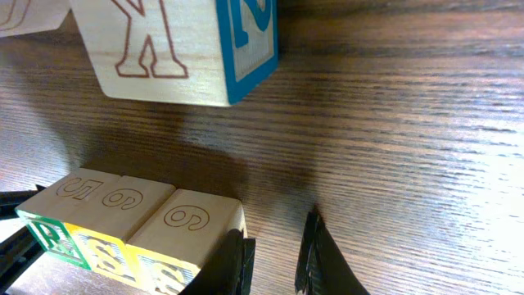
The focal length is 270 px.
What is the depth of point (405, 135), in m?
0.070
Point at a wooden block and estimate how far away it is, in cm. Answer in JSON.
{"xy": [102, 224], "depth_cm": 9.7}
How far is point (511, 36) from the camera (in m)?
0.053
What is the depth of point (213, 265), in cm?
6.4
